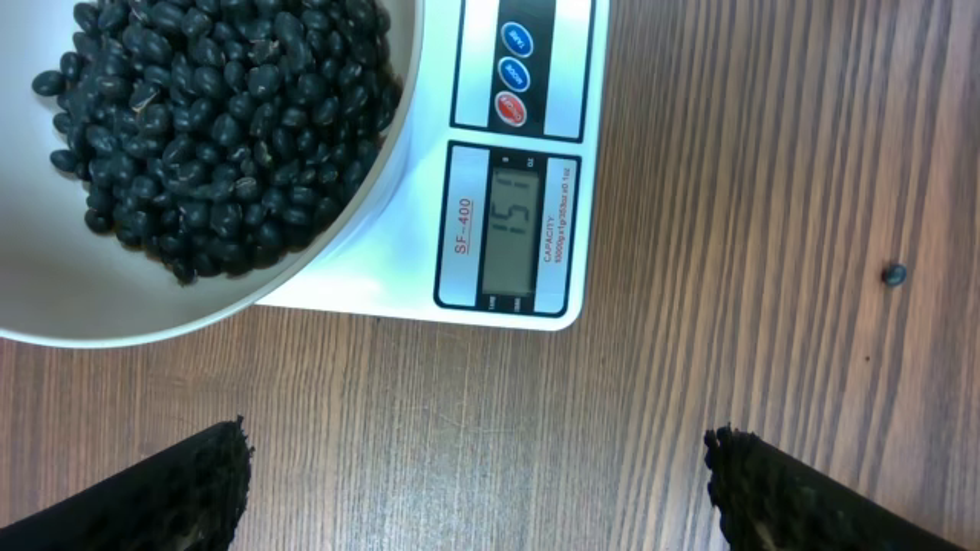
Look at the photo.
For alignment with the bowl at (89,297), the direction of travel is left.
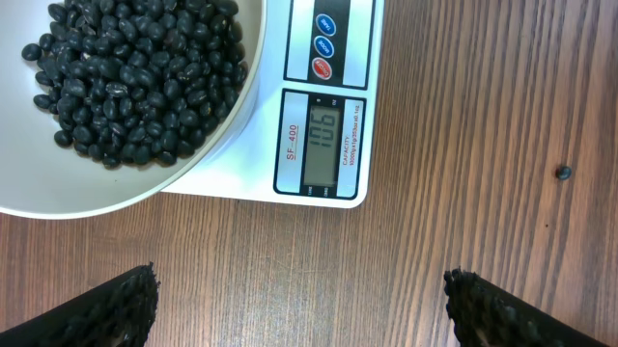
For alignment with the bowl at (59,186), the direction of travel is left.
